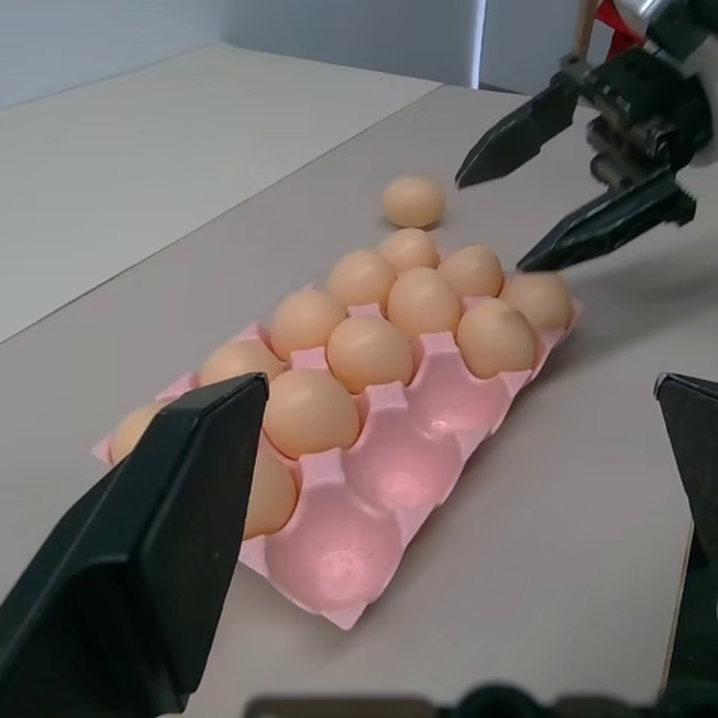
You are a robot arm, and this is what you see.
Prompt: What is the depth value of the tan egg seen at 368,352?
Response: around 26.6 centimetres

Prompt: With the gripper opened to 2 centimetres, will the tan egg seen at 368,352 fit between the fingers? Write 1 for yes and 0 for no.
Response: 0

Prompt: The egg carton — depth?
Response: around 23.8 centimetres

